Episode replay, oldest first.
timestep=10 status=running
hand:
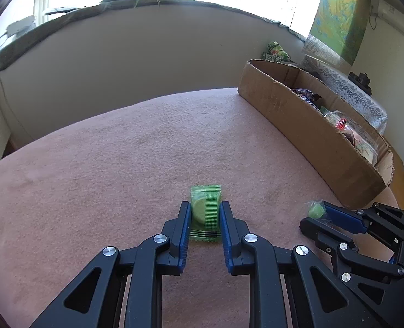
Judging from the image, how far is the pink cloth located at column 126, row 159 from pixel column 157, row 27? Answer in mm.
518 millimetres.
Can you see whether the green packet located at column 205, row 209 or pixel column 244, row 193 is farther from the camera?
Pixel column 244, row 193.
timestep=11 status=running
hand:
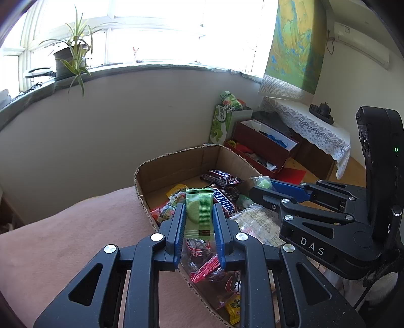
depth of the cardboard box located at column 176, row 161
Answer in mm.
258 millimetres.
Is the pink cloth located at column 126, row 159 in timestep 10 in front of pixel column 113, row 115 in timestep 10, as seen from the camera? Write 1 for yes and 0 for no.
1
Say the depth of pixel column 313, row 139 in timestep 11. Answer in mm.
775 millimetres.
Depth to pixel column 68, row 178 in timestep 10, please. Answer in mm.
127 millimetres.
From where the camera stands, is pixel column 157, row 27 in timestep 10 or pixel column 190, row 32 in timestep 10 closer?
Pixel column 157, row 27 in timestep 10.
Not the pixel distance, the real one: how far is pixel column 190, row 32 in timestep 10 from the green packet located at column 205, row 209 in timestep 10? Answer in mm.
626 millimetres.
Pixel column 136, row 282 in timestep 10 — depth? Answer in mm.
51 millimetres.
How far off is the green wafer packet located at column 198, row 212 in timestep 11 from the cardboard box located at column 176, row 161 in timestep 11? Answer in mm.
149 millimetres.
